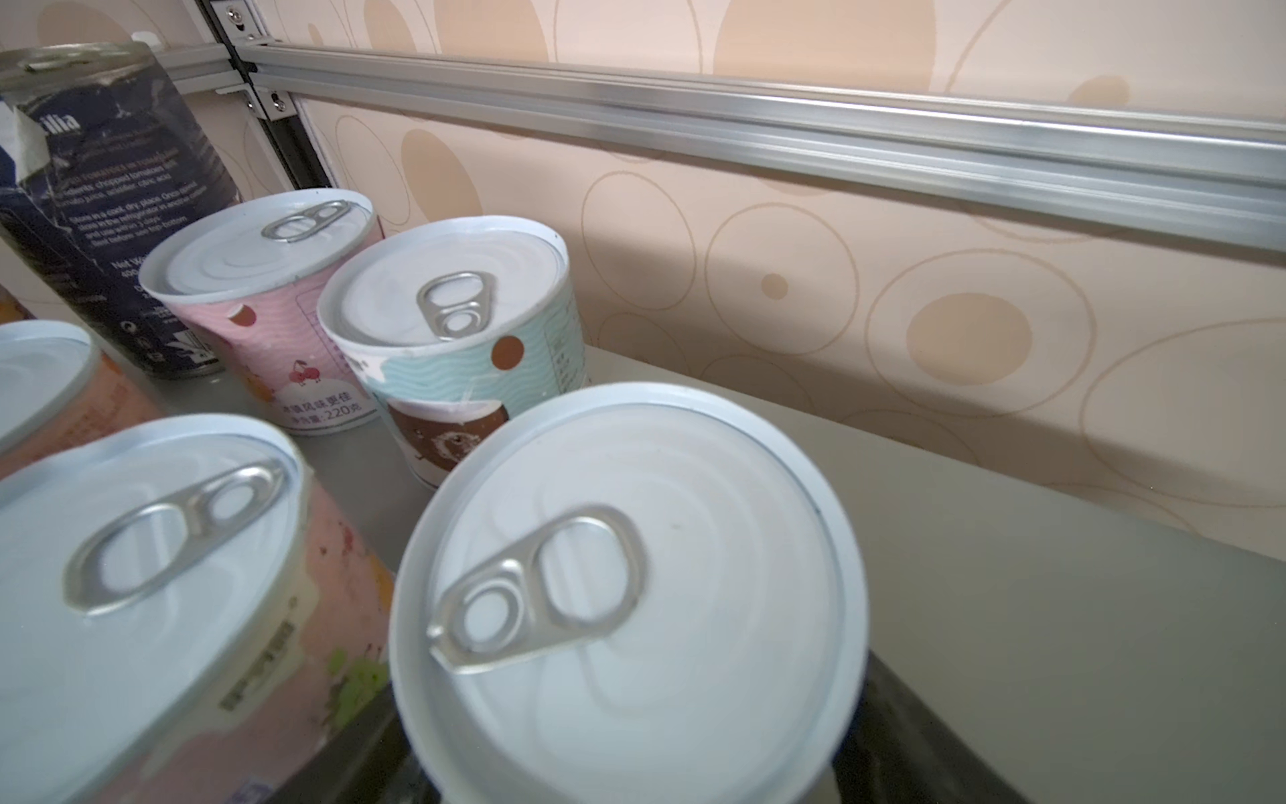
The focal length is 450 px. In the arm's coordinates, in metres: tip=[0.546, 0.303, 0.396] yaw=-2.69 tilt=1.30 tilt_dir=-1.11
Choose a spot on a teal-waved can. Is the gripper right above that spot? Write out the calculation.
Teal-waved can: at (449, 316)
Where the gripper would land: (637, 653)
Offset right in the image ≈ -0.053 m
Offset up in the image ≈ 0.072 m
Image right, in the arm's axes = (cos(yaw), sin(yaw)) = (cos(-2.69), sin(-2.69)) = (-0.900, -0.436)
Image up, in the arm's axes = (-sin(yaw), cos(yaw)) = (0.436, -0.900)
Move = offset right × image right + offset up × image up = -0.053 × (-0.900, -0.436) + 0.072 × (0.436, -0.900) = (0.079, -0.042) m
Goal = tip + move = (0.546, 0.303) + (0.079, -0.042) = (0.625, 0.261) m
Distance to move = √(0.079² + (-0.042)²) = 0.089 m
Lined up (within 0.02 m)? 0.089 ≥ 0.02, so no
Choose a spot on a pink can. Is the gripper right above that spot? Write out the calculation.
Pink can: at (238, 272)
Where the gripper would land: (637, 653)
Offset right in the image ≈ -0.134 m
Offset up in the image ≈ 0.104 m
Image right, in the arm's axes = (cos(yaw), sin(yaw)) = (cos(-2.69), sin(-2.69)) = (-0.900, -0.436)
Image up, in the arm's axes = (-sin(yaw), cos(yaw)) = (0.436, -0.900)
Move = offset right × image right + offset up × image up = -0.134 × (-0.900, -0.436) + 0.104 × (0.436, -0.900) = (0.166, -0.035) m
Goal = tip + move = (0.546, 0.303) + (0.166, -0.035) = (0.712, 0.268) m
Distance to move = √(0.166² + (-0.035)²) = 0.170 m
Lined up (within 0.02 m)? 0.170 ≥ 0.02, so no
